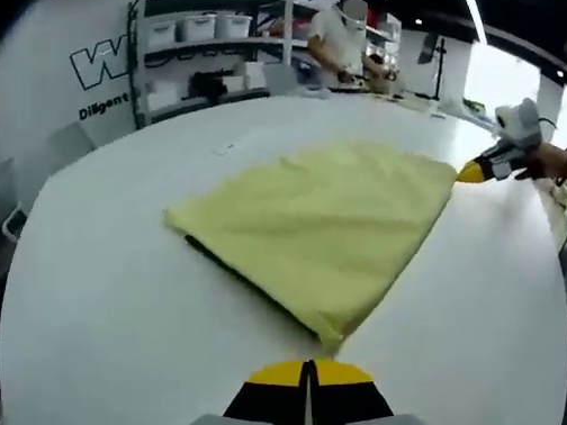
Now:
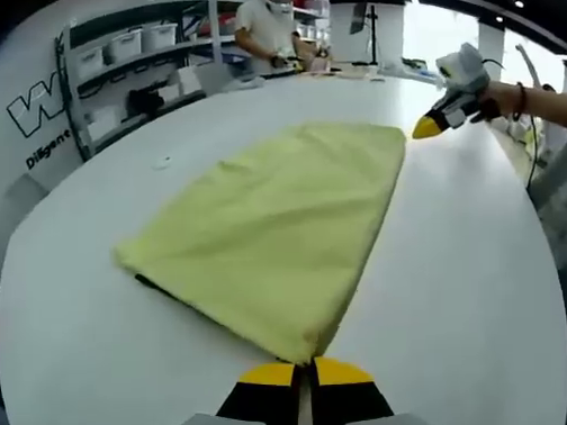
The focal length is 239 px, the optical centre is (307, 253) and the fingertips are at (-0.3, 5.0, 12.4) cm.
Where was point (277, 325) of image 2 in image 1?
[312, 308]
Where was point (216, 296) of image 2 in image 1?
[260, 271]
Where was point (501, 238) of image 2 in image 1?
[524, 292]
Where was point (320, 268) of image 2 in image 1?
[355, 271]
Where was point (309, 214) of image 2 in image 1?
[354, 223]
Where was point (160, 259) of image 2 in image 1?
[211, 228]
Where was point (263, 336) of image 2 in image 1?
[300, 314]
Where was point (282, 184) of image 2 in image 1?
[334, 191]
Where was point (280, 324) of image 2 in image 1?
[315, 308]
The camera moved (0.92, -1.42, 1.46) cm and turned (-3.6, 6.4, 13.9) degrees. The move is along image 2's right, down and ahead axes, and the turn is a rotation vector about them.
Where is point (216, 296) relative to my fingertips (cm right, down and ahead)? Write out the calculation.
Match in image 1: (260, 271)
Lens distortion: small
Corrected for the turn = (260, 271) rotated by (3.6, -6.4, -13.9) degrees = (236, 271)
Disparity in y = 271 - 296 = -25 px
Pixels from centre = 271 - 253 = 18 px
Depth = (focal length * move down - pixels from centre * move ahead) / disparity = (239 * (-1.42) - 18 * 1.46) / (-25) = (-339.38 - 26.28) / (-25) = -365.66 / (-25) = 14.6 cm
Right of the camera ~ -5.9 cm
Down from the camera ~ 2.8 cm
Offset = (right, down, depth) - fingertips = (-5.9, 2.8, 14.6) - (-0.3, 5.0, 12.4) = (-5.6, -2.2, 2.2) cm
Between the fingers? no
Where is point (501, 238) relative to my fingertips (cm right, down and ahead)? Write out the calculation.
Match in image 1: (524, 292)
Lens distortion: too large to triangulate
Depth by eye ~ 18.4 cm
Right of the camera ~ 19.7 cm
Down from the camera ~ -1.5 cm
Offset = (right, down, depth) - fingertips = (19.7, -1.5, 18.4) - (-0.3, 5.0, 12.4) = (20.0, -6.5, 6.0) cm
Between the fingers? no
